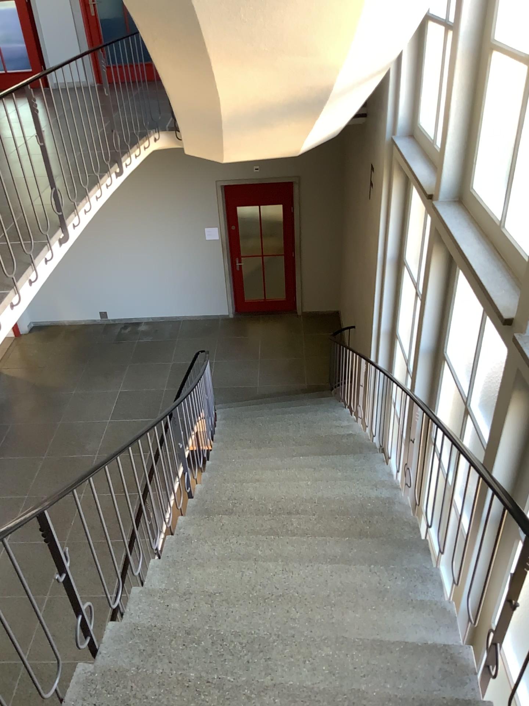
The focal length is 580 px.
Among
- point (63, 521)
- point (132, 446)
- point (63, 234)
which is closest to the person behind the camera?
point (63, 521)

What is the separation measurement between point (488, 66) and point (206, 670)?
3.43 meters

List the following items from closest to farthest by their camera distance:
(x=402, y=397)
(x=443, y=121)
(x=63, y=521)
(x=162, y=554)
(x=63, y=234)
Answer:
(x=63, y=521)
(x=162, y=554)
(x=443, y=121)
(x=63, y=234)
(x=402, y=397)

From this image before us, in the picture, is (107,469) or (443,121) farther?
(443,121)

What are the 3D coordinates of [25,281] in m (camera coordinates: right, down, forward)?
(-1.43, -0.38, 3.50)

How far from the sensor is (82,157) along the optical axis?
4211 millimetres

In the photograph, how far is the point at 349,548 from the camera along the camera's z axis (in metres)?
3.49

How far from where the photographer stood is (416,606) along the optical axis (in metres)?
2.84

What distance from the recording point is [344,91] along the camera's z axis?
13.0ft

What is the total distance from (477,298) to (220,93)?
6.81 feet

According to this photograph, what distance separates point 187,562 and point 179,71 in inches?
114

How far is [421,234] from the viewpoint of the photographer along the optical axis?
459 cm

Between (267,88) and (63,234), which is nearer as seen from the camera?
(267,88)

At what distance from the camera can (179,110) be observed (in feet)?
14.2

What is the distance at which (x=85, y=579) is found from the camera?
2473 mm

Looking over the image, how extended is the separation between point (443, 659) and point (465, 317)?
84.1 inches

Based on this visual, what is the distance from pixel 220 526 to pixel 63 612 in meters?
1.74

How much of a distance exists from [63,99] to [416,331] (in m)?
3.20

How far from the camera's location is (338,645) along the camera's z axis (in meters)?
2.54

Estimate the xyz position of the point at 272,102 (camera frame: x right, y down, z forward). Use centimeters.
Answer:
(6, -165, 395)

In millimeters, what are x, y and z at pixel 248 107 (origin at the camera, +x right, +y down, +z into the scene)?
(-106, -1646, 4039)

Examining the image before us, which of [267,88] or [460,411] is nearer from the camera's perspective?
[267,88]

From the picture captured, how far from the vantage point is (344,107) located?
14.2 feet
